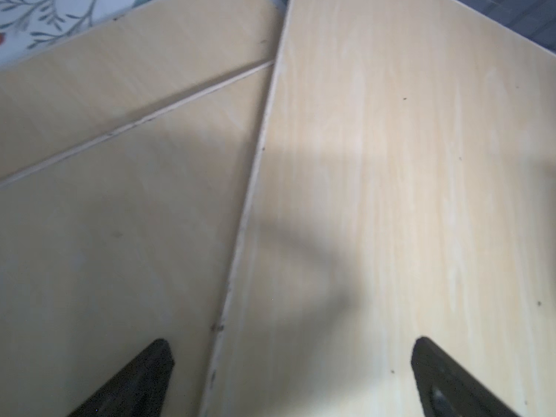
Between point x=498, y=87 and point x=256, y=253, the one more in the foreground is point x=256, y=253.
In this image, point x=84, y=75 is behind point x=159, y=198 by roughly 0.8 inches.
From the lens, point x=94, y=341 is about 3.7 inches away.
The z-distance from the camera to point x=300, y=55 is 5.8 inches.
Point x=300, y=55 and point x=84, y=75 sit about 4.5 inches from each other.
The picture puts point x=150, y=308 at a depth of 3.9 inches.
